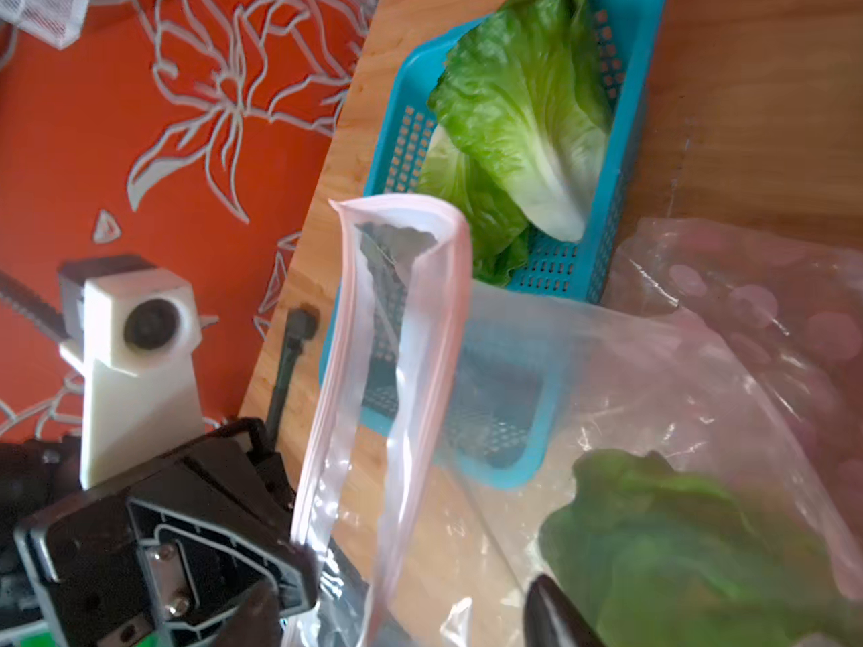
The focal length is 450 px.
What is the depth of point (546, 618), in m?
0.084
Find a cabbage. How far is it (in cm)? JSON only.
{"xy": [520, 107], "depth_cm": 33.2}
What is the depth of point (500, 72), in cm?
32.5
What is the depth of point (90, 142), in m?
0.597
